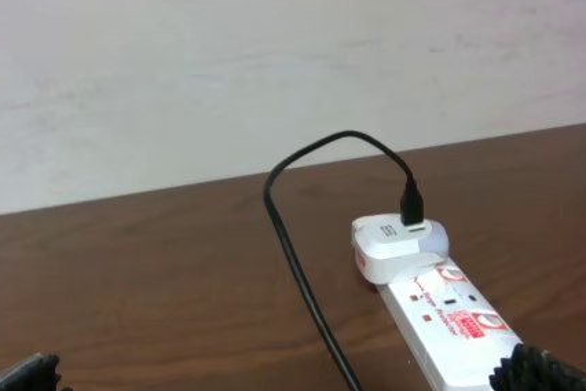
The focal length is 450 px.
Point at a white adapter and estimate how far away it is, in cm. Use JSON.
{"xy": [460, 336], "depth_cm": 28.8}
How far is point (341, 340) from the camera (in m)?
0.331
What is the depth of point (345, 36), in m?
0.554
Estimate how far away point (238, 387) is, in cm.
30.8
